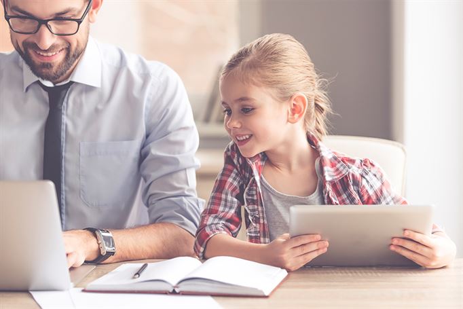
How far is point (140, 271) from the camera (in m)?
1.828
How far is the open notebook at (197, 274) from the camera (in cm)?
176.6
